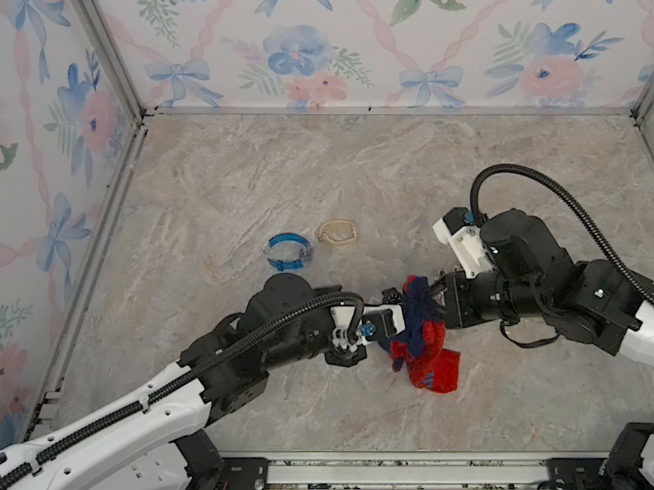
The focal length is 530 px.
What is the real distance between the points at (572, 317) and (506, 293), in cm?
9.2
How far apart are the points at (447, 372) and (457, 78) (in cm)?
64.6
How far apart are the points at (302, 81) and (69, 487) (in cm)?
89.9
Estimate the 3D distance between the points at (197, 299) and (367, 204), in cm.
36.8
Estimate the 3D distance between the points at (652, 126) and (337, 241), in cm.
80.8
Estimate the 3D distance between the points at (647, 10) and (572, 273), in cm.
74.2
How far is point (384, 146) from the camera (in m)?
1.176
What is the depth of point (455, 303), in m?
0.633
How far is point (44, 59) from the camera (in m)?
0.924
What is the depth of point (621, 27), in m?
1.109
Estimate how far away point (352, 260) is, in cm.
99.4
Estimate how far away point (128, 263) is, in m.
0.991
